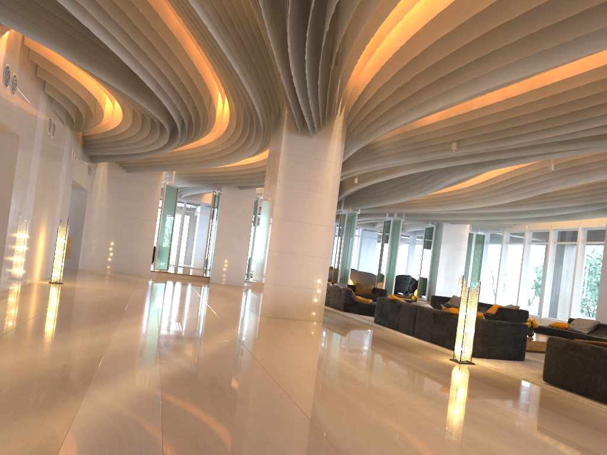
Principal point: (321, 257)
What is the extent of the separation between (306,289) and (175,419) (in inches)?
272

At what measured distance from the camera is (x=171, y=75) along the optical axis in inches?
325

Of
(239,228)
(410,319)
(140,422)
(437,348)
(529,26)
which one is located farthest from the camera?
(239,228)

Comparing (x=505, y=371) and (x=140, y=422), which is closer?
(x=140, y=422)

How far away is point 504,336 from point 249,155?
748cm

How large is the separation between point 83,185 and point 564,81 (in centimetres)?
1409

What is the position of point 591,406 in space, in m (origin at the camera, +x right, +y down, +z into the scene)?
(2.75, 1.52, 5.37)

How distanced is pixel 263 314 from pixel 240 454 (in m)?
7.10

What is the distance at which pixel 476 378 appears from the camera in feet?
20.2

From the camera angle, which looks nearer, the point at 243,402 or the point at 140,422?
the point at 140,422

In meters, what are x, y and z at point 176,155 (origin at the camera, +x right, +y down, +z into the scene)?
(-4.39, -3.09, 15.88)

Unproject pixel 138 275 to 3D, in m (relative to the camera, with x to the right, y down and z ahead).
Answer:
(-6.25, 0.61, 17.92)

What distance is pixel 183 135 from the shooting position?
12.6m

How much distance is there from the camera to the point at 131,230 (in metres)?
18.5

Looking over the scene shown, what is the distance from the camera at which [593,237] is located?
17684 millimetres

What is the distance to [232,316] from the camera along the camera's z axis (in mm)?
9409

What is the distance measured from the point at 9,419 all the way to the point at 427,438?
2584 millimetres

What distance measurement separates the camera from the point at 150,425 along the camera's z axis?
3165 mm

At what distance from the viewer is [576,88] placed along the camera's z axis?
23.4 ft

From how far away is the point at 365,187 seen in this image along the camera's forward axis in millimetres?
18290

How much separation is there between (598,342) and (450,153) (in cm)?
519

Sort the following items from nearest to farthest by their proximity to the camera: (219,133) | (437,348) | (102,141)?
(437,348) < (219,133) < (102,141)
